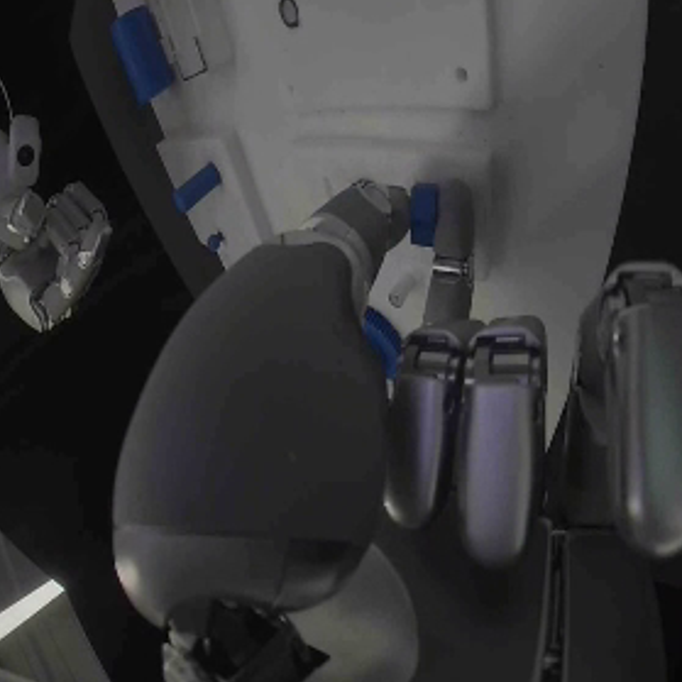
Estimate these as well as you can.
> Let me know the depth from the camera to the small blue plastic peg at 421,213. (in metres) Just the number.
0.127
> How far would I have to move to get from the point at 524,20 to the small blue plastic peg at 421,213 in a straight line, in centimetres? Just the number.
7.0
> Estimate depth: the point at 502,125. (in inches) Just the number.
4.0
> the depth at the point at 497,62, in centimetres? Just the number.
8.7
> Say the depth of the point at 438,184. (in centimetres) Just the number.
12.6
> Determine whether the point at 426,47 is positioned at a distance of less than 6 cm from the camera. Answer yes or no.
no
